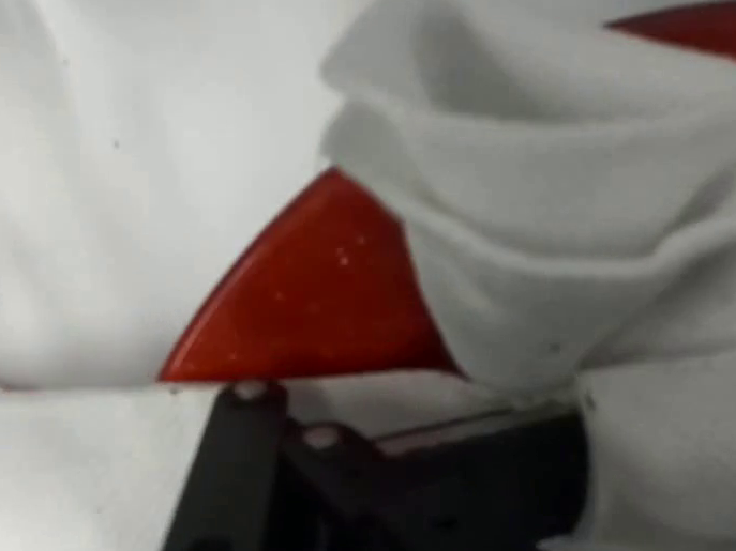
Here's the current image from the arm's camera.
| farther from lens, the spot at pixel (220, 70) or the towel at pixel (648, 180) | spot at pixel (220, 70) |
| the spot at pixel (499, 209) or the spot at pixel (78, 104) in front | spot at pixel (499, 209) |
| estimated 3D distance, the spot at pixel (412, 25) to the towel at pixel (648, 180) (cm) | 4.4 |
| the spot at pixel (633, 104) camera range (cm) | 11.7 |
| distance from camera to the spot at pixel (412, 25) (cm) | 12.4 |
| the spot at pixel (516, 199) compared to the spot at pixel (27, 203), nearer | spot at pixel (516, 199) |
